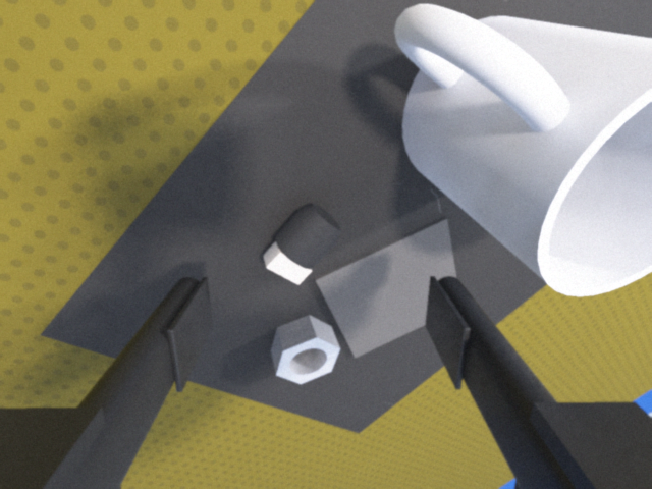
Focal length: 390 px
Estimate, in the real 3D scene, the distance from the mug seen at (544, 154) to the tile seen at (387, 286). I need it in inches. That's roughly 5.0 in.
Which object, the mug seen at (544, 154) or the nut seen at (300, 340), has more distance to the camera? It's the nut.
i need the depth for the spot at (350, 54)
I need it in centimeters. 14.1 cm from the camera.
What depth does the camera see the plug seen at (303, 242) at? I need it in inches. The plug seen at (303, 242) sits about 6.3 in away.
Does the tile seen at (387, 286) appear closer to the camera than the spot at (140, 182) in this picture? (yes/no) No.
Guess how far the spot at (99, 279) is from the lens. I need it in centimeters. 16.4 cm, roughly.
